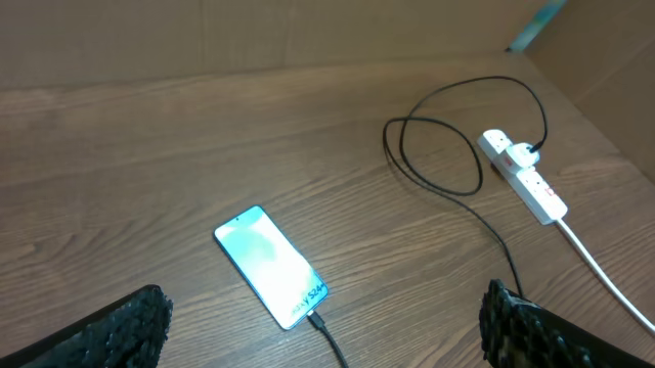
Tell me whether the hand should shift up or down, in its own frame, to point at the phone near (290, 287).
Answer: Move down.
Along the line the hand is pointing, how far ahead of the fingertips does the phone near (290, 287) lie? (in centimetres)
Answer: 24.8 centimetres along the approach axis.
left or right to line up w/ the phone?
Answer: That's left.
